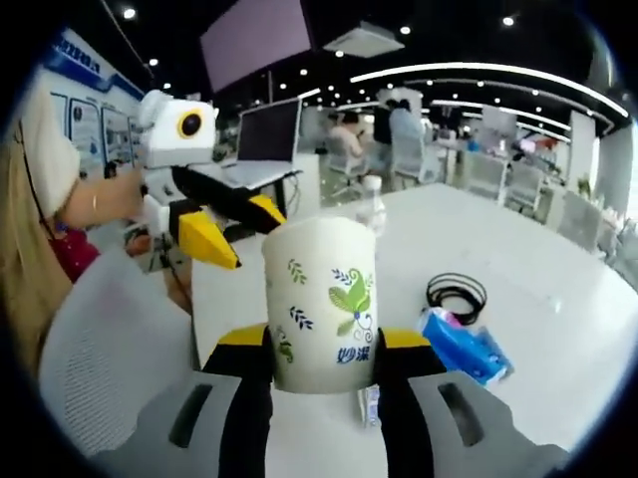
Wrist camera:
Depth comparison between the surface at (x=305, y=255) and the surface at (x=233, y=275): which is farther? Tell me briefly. My answer is the surface at (x=233, y=275).
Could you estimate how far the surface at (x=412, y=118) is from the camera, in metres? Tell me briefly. Estimated at 2.3 meters.
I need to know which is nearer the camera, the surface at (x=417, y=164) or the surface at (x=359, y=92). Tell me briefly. The surface at (x=417, y=164) is closest.
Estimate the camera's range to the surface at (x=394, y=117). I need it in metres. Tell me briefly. I'd say 2.5 meters.
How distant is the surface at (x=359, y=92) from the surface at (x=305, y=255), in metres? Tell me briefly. 5.5 meters or so.
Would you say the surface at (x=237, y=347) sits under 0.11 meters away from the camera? yes
